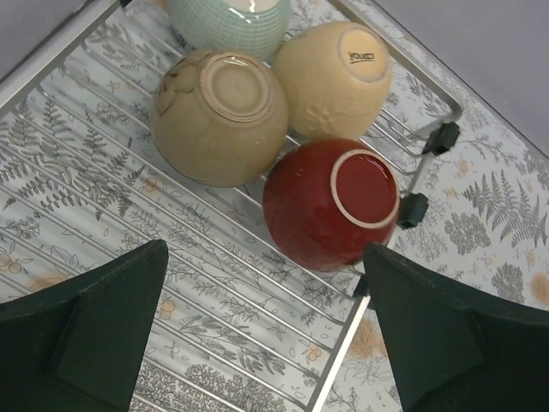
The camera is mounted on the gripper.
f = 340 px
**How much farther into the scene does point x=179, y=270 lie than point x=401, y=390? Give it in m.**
0.183 m.

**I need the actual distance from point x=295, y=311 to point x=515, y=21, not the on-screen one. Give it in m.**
0.422 m.

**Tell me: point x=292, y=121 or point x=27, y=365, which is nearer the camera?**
Point x=27, y=365.

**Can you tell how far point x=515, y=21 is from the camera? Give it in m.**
0.395 m.

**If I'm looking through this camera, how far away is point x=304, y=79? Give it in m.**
0.273 m.

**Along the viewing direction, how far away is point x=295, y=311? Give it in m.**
0.321 m.

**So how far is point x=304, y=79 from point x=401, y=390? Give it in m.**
0.233 m.

